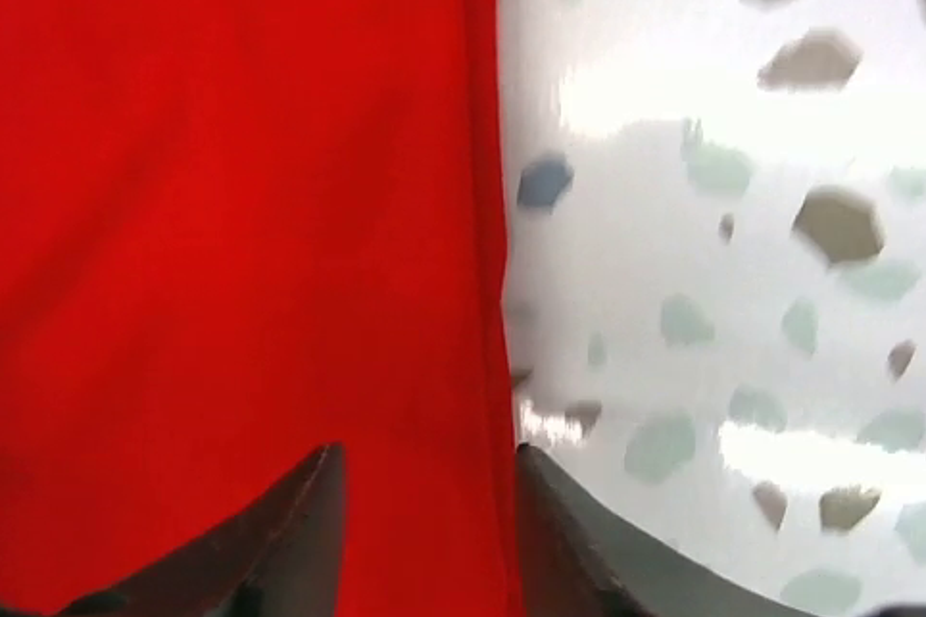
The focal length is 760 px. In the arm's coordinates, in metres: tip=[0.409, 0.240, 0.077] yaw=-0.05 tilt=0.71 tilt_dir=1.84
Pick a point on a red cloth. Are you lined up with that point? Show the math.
Red cloth: pixel (156, 231)
Going straight down, the gripper lands at: (481, 400)
Offset right in the image ≈ -0.092 m
Offset up in the image ≈ 0.043 m
Image right, in the arm's axes = (cos(yaw), sin(yaw)) = (cos(-0.05), sin(-0.05)) = (0.999, -0.050)
Image up, in the arm's axes = (-sin(yaw), cos(yaw)) = (0.050, 0.999)
Move = offset right × image right + offset up × image up = -0.092 × (0.999, -0.050) + 0.043 × (0.050, 0.999) = (-0.090, 0.048) m
Target = tip + move = (0.409, 0.240) + (-0.090, 0.048) = (0.319, 0.288) m
Distance to move = √((-0.090)² + 0.048²) = 0.102 m
Lined up (within 0.02 m)? 0.102 ≥ 0.02, so no
